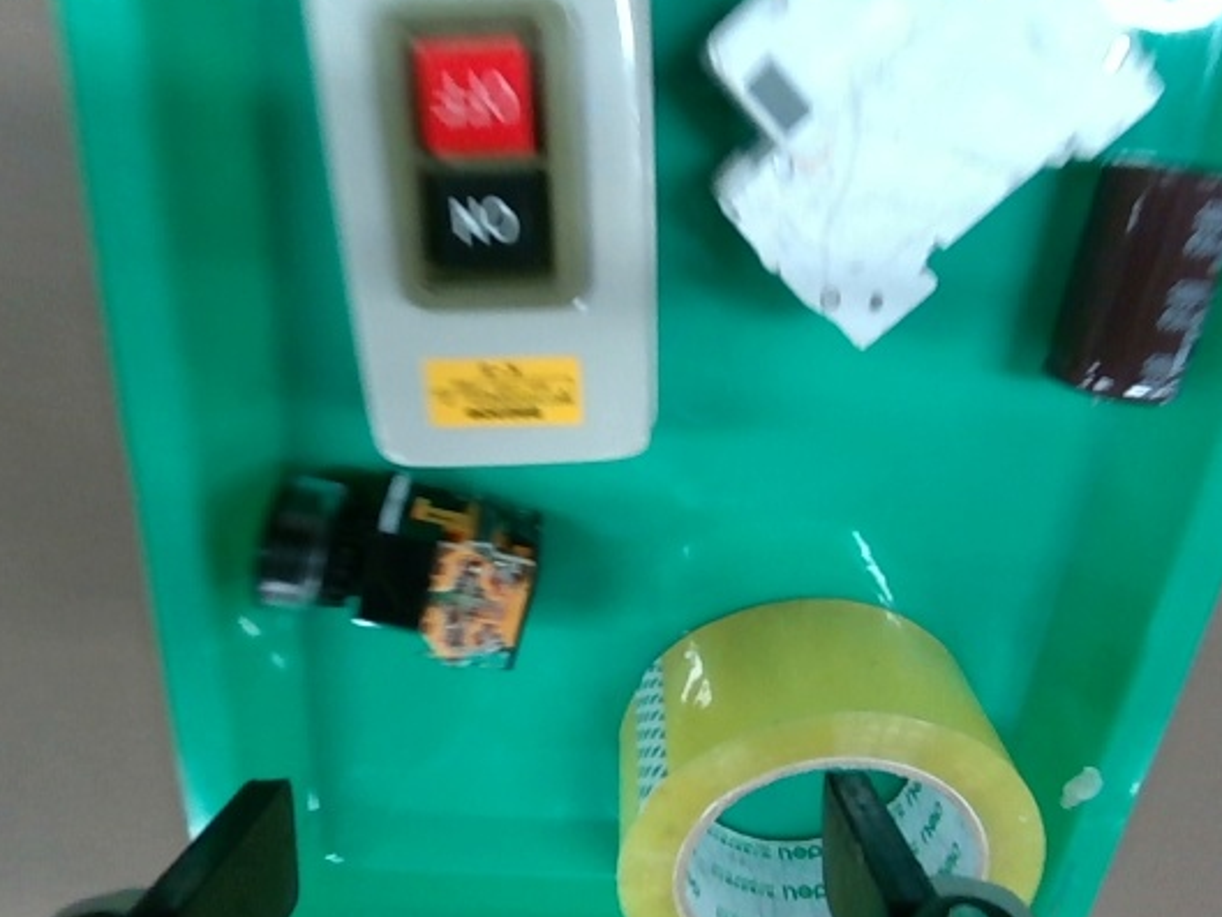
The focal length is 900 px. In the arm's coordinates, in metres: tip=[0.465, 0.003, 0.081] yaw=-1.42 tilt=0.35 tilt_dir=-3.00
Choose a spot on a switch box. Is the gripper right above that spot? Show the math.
Switch box: at (481, 195)
Where the gripper would land: (580, 544)
Error right in the image: about -0.012 m
Error up in the image: about 0.102 m
Image right, in the arm's axes = (cos(yaw), sin(yaw)) = (cos(-1.42), sin(-1.42)) = (0.150, -0.989)
Image up, in the arm's axes = (-sin(yaw), cos(yaw)) = (0.989, 0.150)
Move = error right * image right + error up * image up = -0.012 * (0.150, -0.989) + 0.102 * (0.989, 0.150) = (0.099, 0.027) m
Target = tip + move = (0.465, 0.003) + (0.099, 0.027) = (0.564, 0.030) m
Distance to move = sqrt(0.099^2 + 0.027^2) = 0.103 m
Lined up (within 0.02 m)? 0.103 >= 0.02, so no
